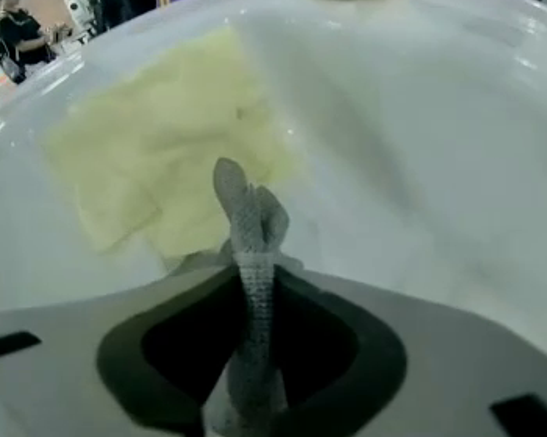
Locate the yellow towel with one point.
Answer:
(166, 147)

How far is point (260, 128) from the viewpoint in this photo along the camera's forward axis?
0.171 m

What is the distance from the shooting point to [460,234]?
12.2 centimetres

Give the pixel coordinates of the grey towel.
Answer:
[246,211]

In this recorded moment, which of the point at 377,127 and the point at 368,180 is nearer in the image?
the point at 377,127

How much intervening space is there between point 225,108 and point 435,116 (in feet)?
0.451

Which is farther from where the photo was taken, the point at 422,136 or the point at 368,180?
the point at 368,180

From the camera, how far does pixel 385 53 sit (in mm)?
95

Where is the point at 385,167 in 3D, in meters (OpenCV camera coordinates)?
(0.070, -0.029, 0.139)

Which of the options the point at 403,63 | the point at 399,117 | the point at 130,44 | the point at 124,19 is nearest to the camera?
the point at 403,63

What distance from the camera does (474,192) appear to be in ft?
0.341

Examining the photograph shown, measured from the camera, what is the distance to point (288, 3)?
12.0 centimetres

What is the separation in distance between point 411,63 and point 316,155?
0.092 m

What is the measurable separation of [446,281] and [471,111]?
104mm

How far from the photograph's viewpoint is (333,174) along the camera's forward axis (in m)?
0.169

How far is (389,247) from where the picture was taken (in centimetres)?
15.7

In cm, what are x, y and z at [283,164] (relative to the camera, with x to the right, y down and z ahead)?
(0.8, -4.2, 18.2)

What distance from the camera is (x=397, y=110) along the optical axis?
110 mm

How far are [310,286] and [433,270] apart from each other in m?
0.102
